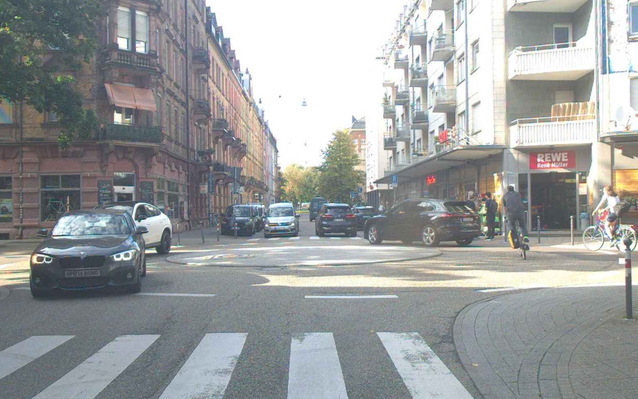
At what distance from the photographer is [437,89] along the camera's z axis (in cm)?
4009

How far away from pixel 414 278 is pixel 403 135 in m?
41.1

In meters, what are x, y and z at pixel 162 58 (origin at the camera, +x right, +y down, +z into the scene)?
(-8.64, -7.46, 37.24)

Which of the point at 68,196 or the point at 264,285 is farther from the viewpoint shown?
the point at 68,196

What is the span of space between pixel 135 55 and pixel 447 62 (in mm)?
16482

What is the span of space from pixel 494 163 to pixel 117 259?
21562 mm

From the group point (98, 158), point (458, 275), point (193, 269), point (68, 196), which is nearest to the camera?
point (458, 275)

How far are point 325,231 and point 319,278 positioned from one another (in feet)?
67.8

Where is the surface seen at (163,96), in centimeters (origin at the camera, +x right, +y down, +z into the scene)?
(-863, -543, 3730)

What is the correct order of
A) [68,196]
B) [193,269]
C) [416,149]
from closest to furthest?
[193,269] → [68,196] → [416,149]

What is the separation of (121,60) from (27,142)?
5.86m

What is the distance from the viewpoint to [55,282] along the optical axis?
11.1 meters

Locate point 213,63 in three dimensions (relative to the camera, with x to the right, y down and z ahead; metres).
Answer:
(-9.28, -11.39, 59.17)

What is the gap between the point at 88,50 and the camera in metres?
27.8

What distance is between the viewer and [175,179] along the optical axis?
40.9 m

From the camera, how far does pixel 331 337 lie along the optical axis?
7547 millimetres

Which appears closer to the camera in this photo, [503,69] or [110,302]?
[110,302]

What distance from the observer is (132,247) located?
11465mm

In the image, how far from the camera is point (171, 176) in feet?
132

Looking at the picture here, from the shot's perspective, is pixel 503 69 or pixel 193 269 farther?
pixel 503 69

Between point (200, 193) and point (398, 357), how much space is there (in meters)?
45.5

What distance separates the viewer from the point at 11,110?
32.8 meters

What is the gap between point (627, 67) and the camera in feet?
82.3
